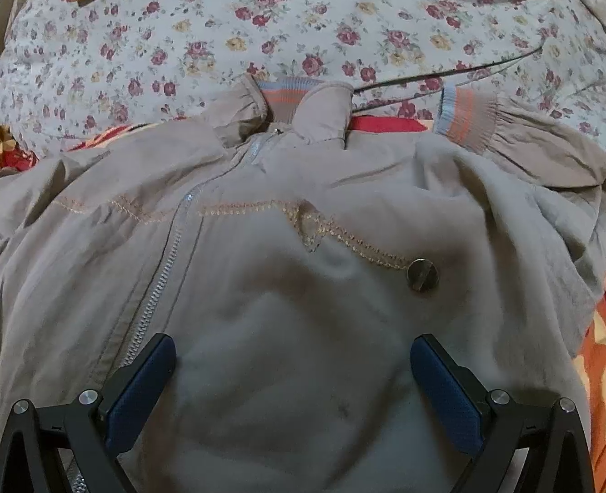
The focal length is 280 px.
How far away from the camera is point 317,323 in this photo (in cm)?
10.6

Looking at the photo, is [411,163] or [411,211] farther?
[411,163]

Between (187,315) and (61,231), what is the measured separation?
144 millimetres

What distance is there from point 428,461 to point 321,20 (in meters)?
0.41

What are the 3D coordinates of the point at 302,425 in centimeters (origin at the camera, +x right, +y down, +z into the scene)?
(0.1, 6.4, 8.7)

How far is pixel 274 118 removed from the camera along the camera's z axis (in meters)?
0.29

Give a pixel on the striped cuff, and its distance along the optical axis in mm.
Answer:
(466, 115), 189 mm

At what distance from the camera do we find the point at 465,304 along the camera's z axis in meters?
0.10

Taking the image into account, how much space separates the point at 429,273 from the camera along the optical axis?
111 mm

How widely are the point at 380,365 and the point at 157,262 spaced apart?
0.407 ft

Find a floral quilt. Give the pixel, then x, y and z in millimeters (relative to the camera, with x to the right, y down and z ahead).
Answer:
[309,16], at (13, -293, 269)

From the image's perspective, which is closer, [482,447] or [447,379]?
[482,447]

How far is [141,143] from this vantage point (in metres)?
0.24

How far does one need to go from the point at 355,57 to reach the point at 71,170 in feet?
1.15

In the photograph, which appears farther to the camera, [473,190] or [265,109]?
[265,109]

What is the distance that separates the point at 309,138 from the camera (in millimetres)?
226

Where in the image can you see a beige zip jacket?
[267, 298]

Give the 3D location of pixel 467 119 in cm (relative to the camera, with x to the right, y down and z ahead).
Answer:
(13.9, -10.7, 18.9)

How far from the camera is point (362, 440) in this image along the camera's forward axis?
0.274ft

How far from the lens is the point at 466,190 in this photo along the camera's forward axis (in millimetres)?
117
